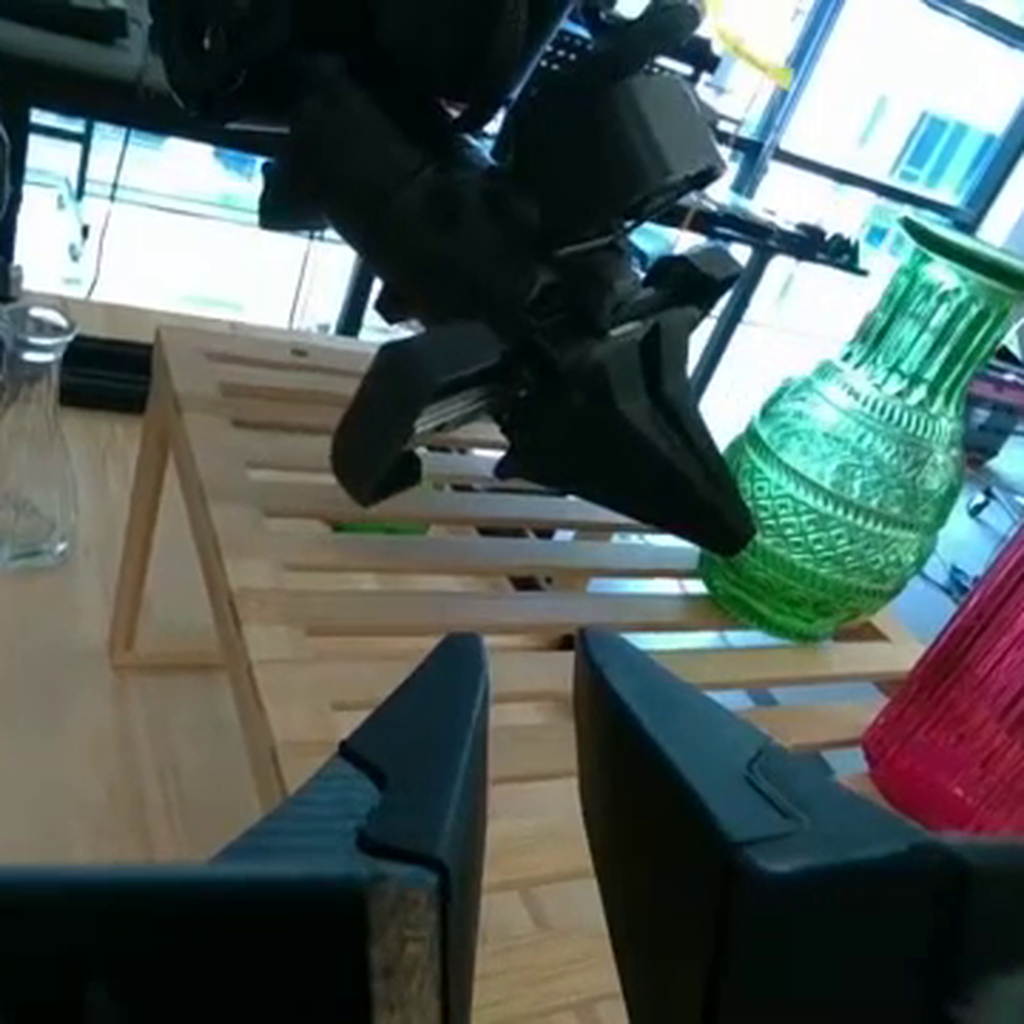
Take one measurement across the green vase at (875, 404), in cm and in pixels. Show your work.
Physical span: about 13.2 cm
Endpoints: (766, 629), (959, 233)
Span in pixels = sqrt((959 - 766)^2 + (629 - 233)^2) = 441 px
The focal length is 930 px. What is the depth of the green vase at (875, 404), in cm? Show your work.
Distance = focal length * physical span / span in pixels = 930 * 13.2 / 441 = 27.8 cm
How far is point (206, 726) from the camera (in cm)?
42.3
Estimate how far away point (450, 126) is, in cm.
29.8
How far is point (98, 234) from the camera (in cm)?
314.7
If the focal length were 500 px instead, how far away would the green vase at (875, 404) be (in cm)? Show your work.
Distance = focal length * physical span / span in pixels = 500 * 13.2 / 441 = 15.0 cm
